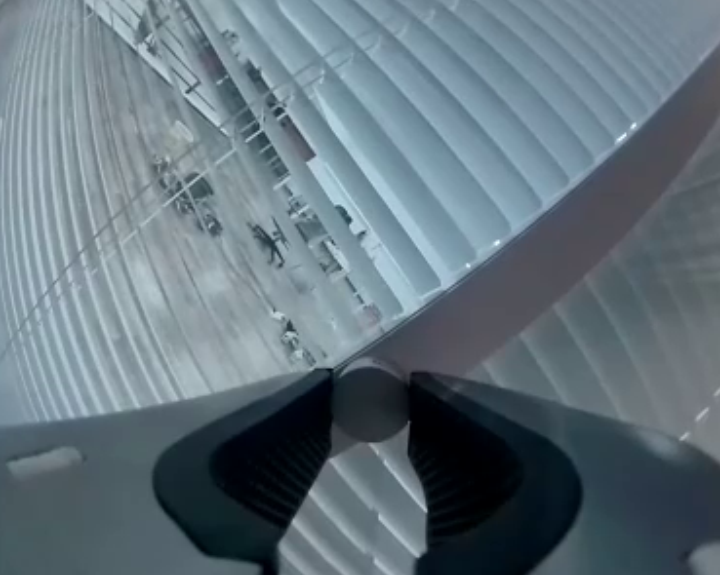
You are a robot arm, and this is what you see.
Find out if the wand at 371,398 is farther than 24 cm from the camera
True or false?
false

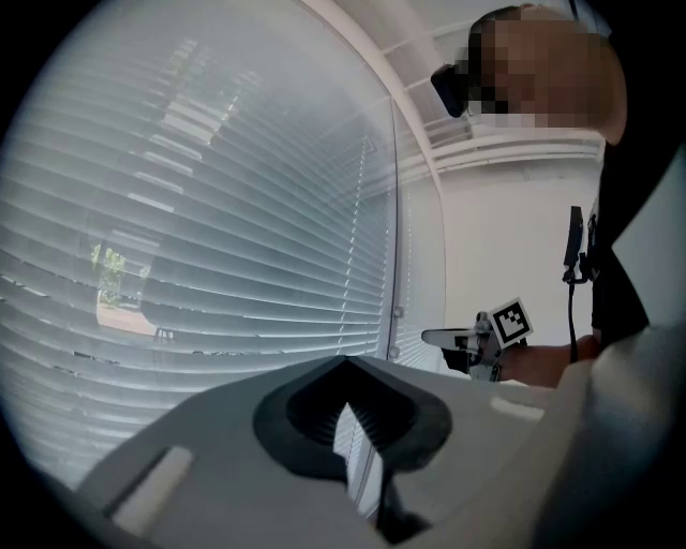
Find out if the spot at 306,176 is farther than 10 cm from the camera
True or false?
true

